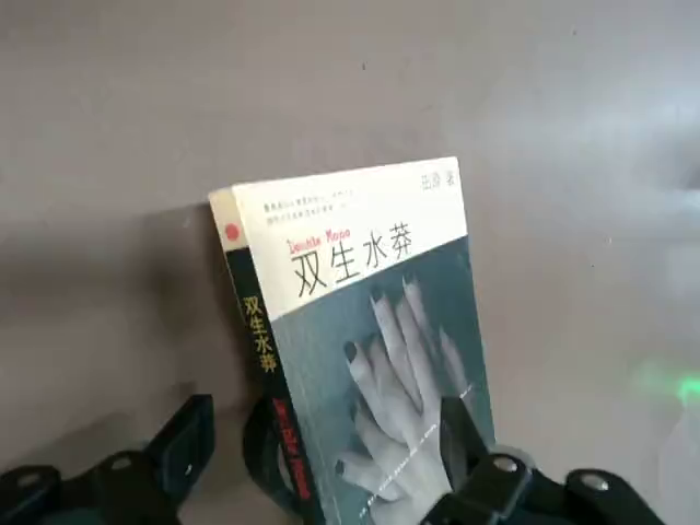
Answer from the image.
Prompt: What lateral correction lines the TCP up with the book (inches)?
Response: Right: 0.2 inches

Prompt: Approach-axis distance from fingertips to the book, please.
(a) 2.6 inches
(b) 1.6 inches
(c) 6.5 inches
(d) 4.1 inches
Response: b

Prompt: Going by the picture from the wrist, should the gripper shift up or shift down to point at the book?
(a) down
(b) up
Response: b

